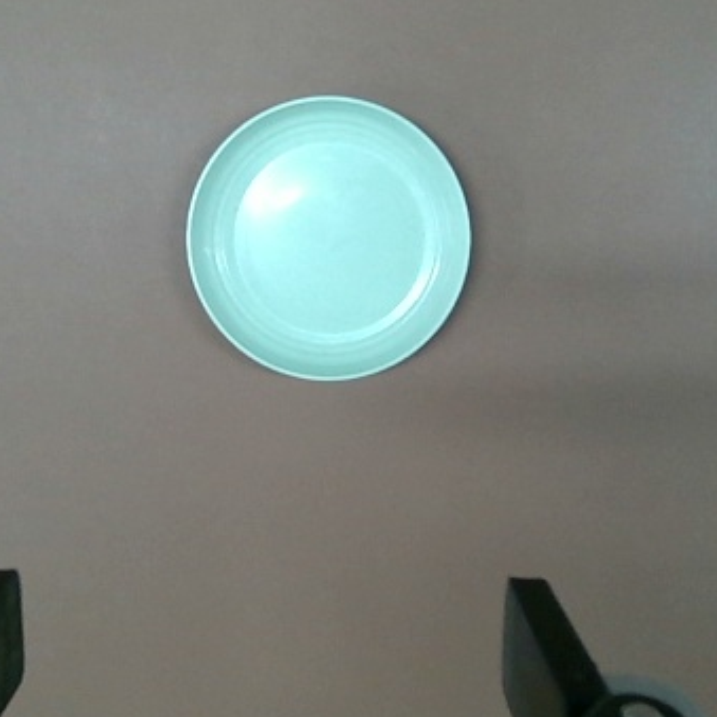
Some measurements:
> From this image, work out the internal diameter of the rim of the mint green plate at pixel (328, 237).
188 mm
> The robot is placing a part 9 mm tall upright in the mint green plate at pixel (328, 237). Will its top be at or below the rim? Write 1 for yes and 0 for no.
1
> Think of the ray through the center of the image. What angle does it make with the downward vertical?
11°
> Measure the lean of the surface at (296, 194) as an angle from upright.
89°
